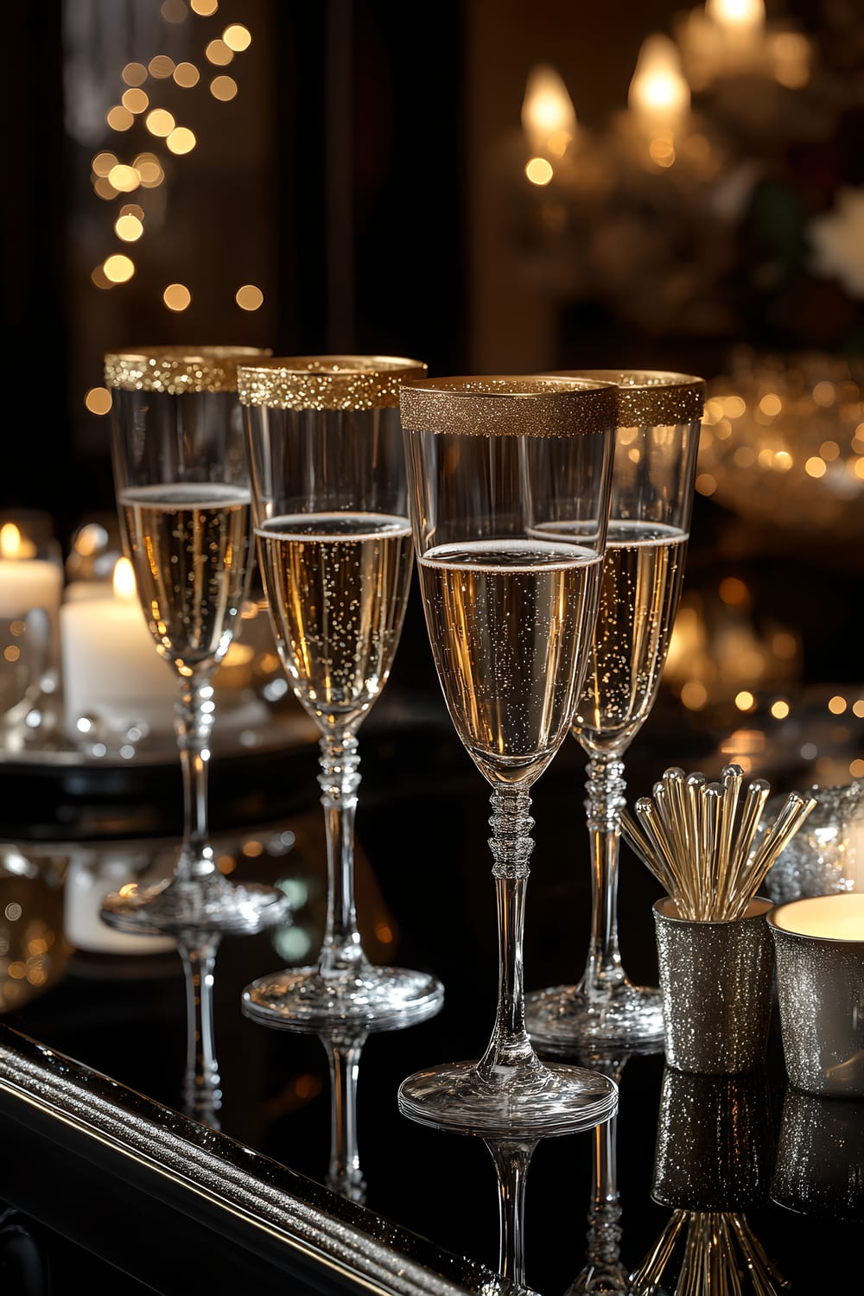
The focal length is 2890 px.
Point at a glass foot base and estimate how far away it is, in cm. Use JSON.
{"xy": [508, 1101], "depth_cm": 84.8}
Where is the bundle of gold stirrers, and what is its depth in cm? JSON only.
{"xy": [711, 840], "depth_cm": 86.7}
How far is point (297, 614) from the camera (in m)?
0.962
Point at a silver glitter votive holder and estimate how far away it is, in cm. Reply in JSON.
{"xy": [715, 989], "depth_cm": 86.4}
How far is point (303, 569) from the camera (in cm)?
95.3
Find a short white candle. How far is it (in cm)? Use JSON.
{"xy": [114, 661], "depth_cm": 126.1}
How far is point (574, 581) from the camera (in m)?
0.844
